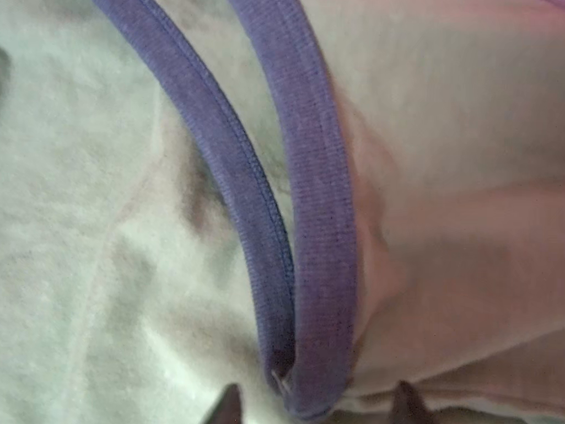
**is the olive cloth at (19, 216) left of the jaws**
yep

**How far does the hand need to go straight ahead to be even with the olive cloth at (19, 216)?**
Close to 5.6cm.

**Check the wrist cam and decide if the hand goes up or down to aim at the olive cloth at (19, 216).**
That's a move up.

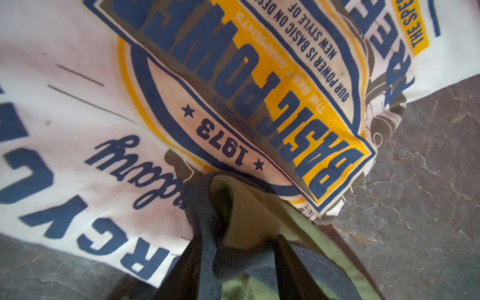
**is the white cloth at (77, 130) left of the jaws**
yep

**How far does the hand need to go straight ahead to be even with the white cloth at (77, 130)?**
Close to 1.5cm.

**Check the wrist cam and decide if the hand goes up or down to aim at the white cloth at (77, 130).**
That's a move up.

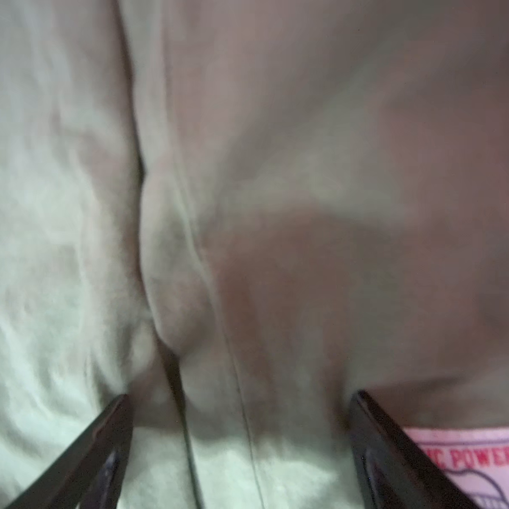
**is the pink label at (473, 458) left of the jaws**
nope

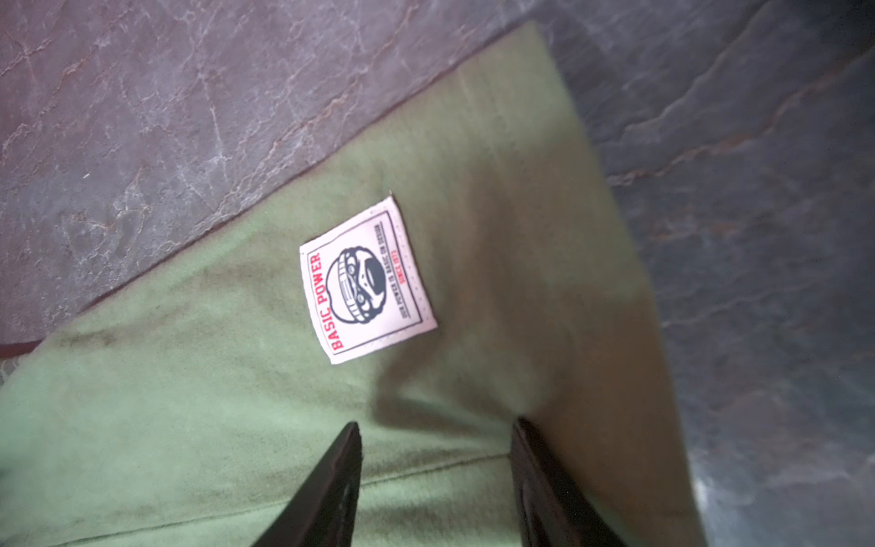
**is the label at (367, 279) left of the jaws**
yep

